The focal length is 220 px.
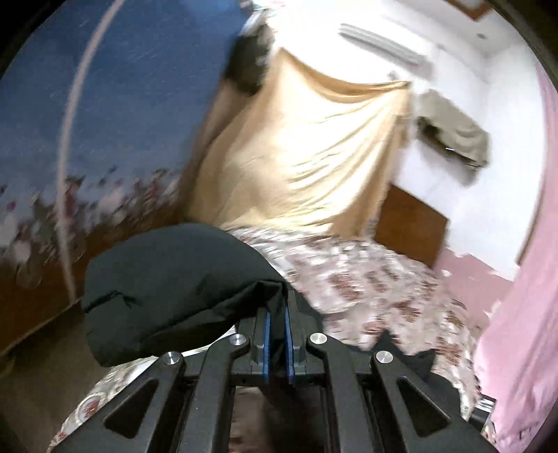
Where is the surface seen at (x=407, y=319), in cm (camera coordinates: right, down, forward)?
(52.4, 30.2, 69.9)

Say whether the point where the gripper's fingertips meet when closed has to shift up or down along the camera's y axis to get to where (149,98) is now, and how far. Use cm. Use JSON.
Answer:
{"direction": "up", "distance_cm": 48.5}

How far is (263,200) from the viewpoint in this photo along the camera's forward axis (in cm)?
109.1

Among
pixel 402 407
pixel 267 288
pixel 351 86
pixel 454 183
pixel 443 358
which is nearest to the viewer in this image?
pixel 402 407

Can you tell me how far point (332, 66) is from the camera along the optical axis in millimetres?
1194

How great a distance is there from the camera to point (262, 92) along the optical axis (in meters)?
1.079

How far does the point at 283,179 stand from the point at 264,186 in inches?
4.37

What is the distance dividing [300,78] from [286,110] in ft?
1.075

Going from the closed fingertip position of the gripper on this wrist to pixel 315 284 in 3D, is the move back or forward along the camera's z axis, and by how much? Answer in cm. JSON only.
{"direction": "forward", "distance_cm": 52.1}

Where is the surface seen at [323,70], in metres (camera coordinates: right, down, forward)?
(0.356, -1.300, 1.202)

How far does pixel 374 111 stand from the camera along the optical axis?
1238mm

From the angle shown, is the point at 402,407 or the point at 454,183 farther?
the point at 454,183

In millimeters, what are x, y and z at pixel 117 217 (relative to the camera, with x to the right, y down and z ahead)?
(-528, -84, 569)

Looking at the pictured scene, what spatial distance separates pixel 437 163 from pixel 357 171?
91.0 centimetres

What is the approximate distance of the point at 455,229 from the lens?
1407mm

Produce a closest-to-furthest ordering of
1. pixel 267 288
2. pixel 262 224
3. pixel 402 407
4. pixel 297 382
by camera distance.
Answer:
pixel 402 407 < pixel 297 382 < pixel 267 288 < pixel 262 224

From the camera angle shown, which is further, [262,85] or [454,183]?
[454,183]

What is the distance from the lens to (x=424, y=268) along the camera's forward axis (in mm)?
1458

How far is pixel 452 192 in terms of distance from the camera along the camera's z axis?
4.600 feet

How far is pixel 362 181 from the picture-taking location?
4.072ft

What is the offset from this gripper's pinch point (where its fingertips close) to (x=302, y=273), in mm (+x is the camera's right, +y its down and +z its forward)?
(80, 56, 496)

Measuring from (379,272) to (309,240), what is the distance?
48.2 cm

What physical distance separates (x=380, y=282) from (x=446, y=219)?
1183 millimetres

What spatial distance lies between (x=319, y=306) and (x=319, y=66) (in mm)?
1659

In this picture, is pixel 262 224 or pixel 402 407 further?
pixel 262 224

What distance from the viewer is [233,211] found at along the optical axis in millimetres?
1112

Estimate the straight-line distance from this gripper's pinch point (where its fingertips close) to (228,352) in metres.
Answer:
0.065
